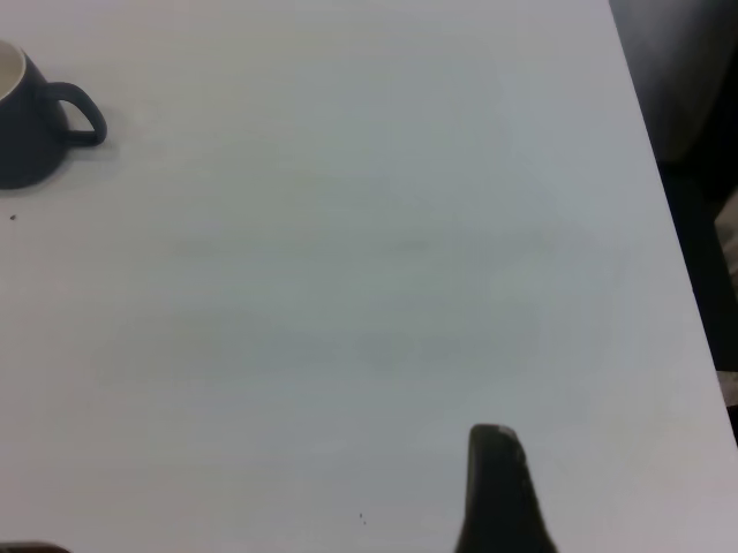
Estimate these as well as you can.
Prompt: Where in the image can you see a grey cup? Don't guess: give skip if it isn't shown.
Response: [24, 116]

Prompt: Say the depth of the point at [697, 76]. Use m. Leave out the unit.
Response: 1.168

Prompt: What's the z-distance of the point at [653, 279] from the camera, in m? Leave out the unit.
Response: 0.534

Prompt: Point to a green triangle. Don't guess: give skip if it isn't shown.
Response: skip

